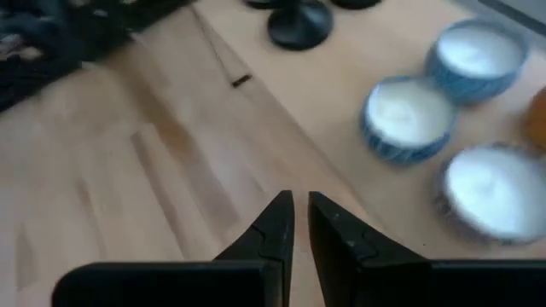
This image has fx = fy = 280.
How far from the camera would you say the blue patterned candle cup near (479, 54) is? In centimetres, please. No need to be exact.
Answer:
Somewhere near 20 centimetres.
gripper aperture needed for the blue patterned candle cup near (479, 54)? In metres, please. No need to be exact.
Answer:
The blue patterned candle cup near (479, 54): about 0.06 metres.
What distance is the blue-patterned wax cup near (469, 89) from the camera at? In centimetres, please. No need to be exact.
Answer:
19 centimetres, roughly.
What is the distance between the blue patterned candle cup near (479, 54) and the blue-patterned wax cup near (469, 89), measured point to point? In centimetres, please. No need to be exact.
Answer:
About 3 centimetres, straight-line.
